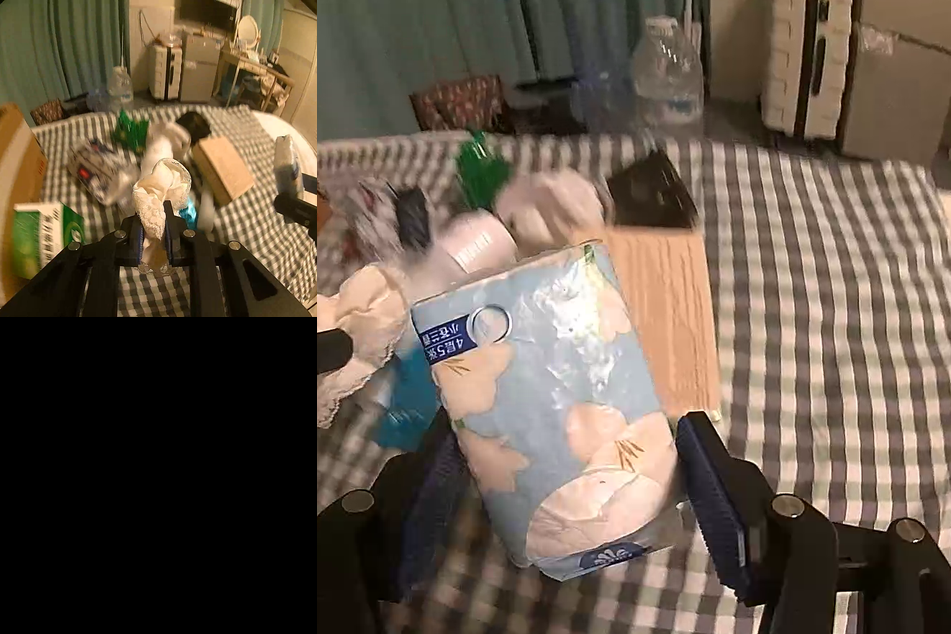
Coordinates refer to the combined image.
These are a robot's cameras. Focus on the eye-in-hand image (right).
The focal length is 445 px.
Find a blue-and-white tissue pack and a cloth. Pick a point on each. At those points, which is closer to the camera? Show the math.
Blue-and-white tissue pack: at (552, 402), depth ≈ 9.4 cm
Cloth: at (357, 322), depth ≈ 18.0 cm
Depths: 9.4 < 18.0
Answer: blue-and-white tissue pack
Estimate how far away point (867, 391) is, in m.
0.205
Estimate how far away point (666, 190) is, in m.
0.278
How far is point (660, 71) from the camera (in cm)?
124.4
